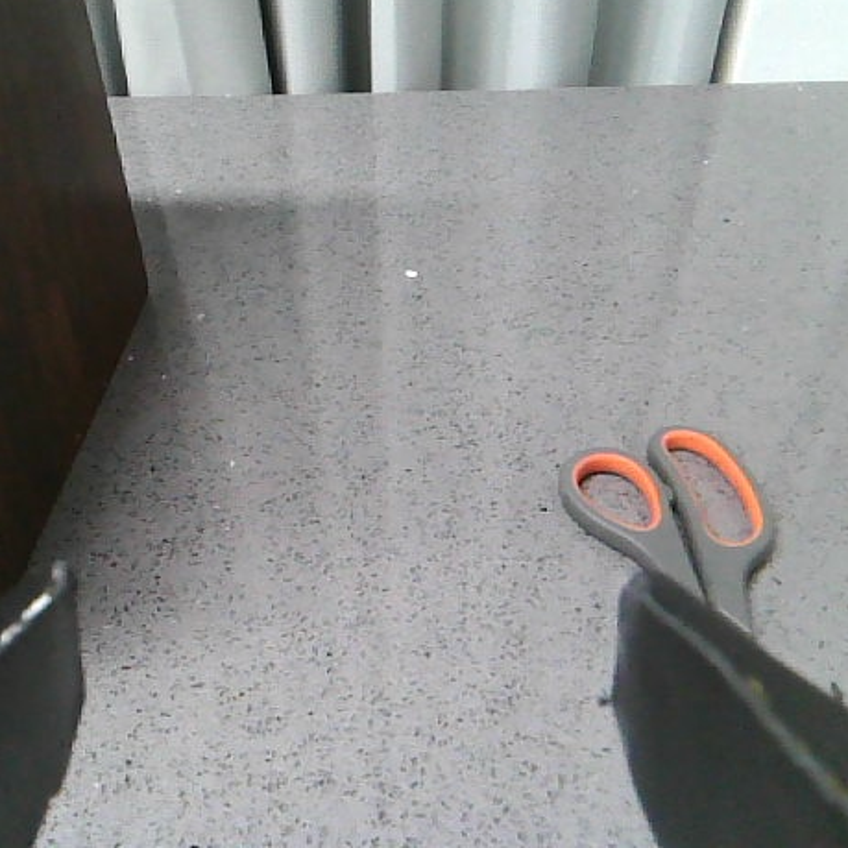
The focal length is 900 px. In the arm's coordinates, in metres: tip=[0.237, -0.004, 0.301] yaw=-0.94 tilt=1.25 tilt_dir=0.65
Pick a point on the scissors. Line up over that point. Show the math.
Scissors: pixel (678, 505)
Where the gripper would land: below the image
Gap right in the image ~ 0.113 m
Gap up in the image ~ 0.176 m
Image right, in the arm's axes = (cos(yaw), sin(yaw)) = (cos(-0.94), sin(-0.94)) = (0.590, -0.808)
Image up, in the arm's axes = (-sin(yaw), cos(yaw)) = (0.808, 0.590)
Move = gap right * image right + gap up * image up = 0.113 * (0.590, -0.808) + 0.176 * (0.808, 0.590) = (0.209, 0.013) m
Goal = tip + move = (0.237, -0.004) + (0.209, 0.013) = (0.446, 0.009) m
Distance to move = sqrt(0.209**2 + 0.013**2) = 0.209 m
Lined up before moving (within 0.02 m)? 0.209 >= 0.02, so no
